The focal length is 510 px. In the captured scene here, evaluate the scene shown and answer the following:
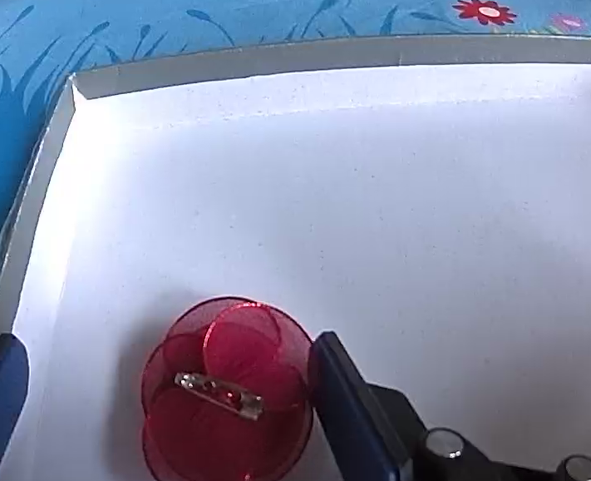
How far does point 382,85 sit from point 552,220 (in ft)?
0.268

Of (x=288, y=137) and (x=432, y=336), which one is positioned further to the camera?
(x=288, y=137)

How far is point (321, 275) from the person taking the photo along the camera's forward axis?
0.480ft

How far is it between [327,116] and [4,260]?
0.124 meters

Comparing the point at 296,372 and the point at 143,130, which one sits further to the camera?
the point at 143,130

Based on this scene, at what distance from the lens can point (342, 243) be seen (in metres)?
0.153

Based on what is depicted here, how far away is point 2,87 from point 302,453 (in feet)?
0.749

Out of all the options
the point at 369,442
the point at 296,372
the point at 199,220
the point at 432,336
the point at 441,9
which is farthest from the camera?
the point at 441,9

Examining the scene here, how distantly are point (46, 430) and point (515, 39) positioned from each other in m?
0.222

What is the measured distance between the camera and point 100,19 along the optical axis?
0.262 metres

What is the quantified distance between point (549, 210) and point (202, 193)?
0.120m

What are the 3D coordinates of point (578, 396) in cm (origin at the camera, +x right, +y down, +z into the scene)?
(8.4, 4.4, 12.6)

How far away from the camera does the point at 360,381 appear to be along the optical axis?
0.097 metres

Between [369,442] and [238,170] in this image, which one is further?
[238,170]

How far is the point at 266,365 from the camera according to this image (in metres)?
0.114

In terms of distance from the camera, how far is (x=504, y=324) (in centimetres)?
13.9

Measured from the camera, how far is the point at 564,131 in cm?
18.9

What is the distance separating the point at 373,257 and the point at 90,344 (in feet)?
0.278

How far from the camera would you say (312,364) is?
11.3 cm

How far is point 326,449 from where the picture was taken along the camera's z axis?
4.69 inches

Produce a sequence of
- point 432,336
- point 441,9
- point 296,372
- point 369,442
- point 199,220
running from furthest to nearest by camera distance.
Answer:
point 441,9 → point 199,220 → point 432,336 → point 296,372 → point 369,442

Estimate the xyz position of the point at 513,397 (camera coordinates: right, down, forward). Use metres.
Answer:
(0.061, 0.042, 0.127)

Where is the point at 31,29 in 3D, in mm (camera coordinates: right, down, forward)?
(-152, -127, 257)
